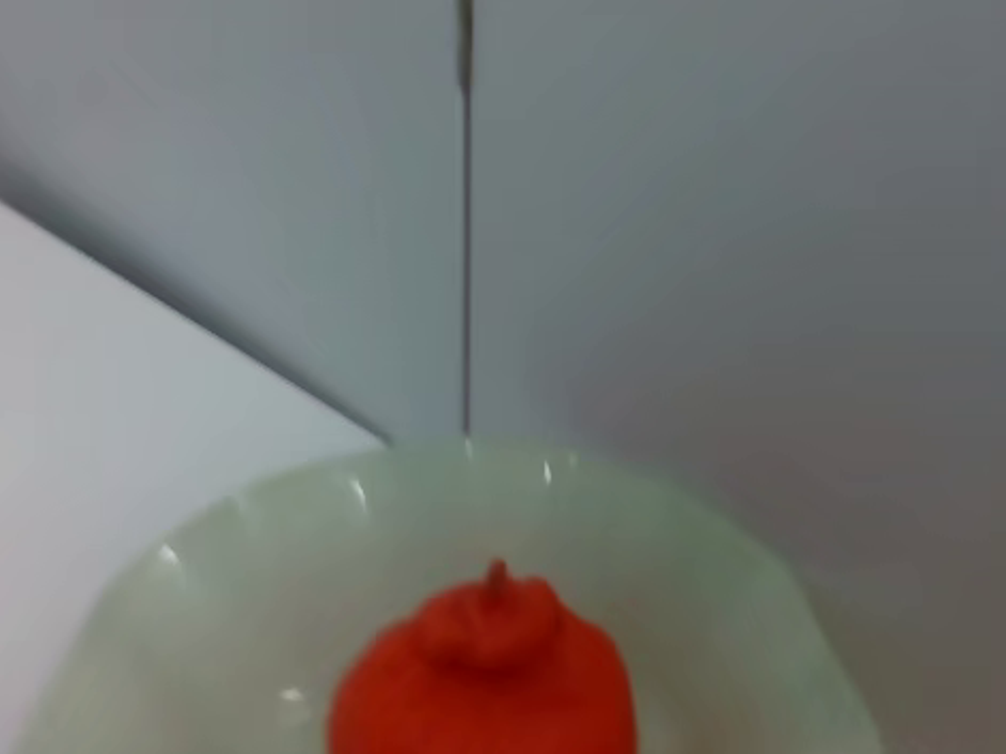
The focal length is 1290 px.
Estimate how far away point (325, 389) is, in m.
0.54
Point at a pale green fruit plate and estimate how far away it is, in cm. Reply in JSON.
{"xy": [752, 631], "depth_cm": 38.3}
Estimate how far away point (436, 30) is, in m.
0.41
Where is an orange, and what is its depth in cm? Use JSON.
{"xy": [488, 710], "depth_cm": 34.4}
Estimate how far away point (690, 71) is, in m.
0.35
